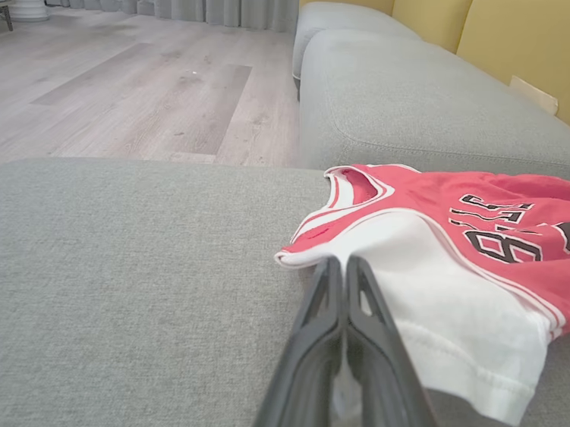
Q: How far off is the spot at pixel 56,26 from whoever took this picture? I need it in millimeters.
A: 2740 millimeters
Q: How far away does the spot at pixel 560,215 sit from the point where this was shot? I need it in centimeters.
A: 28.8 centimeters
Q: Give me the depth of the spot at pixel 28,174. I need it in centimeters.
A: 36.9 centimeters
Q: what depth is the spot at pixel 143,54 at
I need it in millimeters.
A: 2293 millimeters
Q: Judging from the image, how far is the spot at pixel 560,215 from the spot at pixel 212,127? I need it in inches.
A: 51.0 inches
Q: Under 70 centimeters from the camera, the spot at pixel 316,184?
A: yes
